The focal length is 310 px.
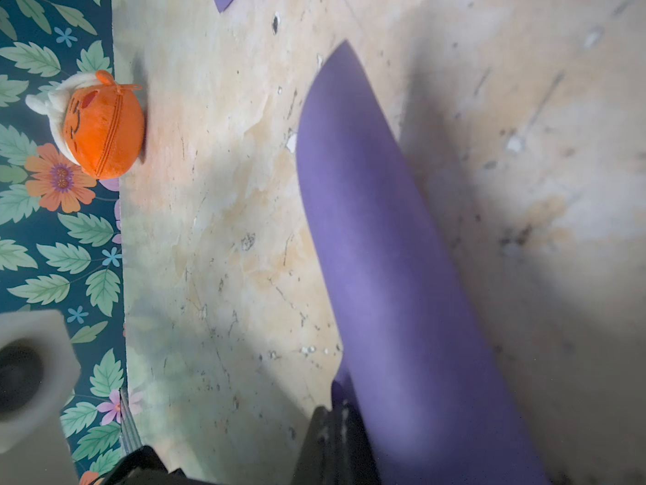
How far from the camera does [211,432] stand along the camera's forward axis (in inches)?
7.70

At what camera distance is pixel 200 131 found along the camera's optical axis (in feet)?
0.63

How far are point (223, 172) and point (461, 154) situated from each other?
5.20 inches

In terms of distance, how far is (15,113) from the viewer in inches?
19.14

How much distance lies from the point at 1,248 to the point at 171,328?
431 millimetres

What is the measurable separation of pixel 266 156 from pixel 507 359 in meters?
0.11

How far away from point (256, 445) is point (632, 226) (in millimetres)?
158

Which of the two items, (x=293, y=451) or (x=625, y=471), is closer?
(x=625, y=471)

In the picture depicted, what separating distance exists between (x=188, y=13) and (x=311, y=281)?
7.83 inches

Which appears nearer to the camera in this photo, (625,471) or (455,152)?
(625,471)

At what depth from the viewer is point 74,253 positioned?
53.5 cm

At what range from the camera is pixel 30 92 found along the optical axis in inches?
19.55

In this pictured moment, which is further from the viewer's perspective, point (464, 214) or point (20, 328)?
point (20, 328)

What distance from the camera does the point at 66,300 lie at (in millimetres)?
530

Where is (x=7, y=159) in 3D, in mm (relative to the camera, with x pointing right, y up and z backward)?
(-489, 119, -482)

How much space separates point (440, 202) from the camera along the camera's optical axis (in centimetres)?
7.3

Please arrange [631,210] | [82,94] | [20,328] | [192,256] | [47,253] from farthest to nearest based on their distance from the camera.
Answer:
[47,253], [82,94], [192,256], [20,328], [631,210]

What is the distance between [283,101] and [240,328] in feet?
0.34

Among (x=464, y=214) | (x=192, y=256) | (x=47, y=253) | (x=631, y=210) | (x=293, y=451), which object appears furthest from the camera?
(x=47, y=253)

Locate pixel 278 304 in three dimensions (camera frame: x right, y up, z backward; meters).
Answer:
(-0.019, -0.024, -0.129)

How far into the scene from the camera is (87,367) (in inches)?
21.67

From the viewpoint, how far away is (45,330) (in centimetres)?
9.9

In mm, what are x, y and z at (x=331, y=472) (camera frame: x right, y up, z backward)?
(2, -49, -69)
